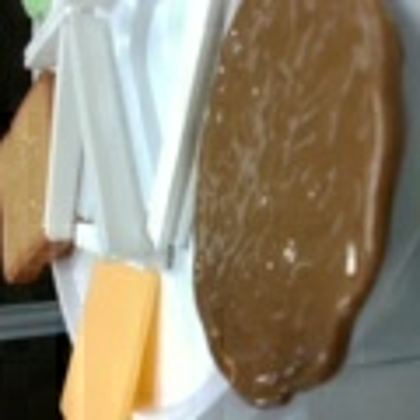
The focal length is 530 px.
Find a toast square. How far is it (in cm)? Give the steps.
Location: (22, 187)
Opposite edges: (28, 93), (37, 275)
Size in pixels = sqrt((37 - 28)**2 + (275 - 93)**2) = 182 px
Real size ~ 8.8 cm
Distance = focal length * real size / size in pixels = 530 * 8.8 / 182 = 25.6 cm
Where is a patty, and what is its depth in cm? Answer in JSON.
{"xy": [299, 201], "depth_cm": 7.1}
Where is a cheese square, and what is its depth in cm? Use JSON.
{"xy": [110, 341], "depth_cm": 17.1}
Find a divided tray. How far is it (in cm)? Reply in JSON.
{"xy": [180, 131], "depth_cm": 11.7}
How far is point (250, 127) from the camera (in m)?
0.092
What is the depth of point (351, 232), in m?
0.059
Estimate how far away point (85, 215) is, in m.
0.212
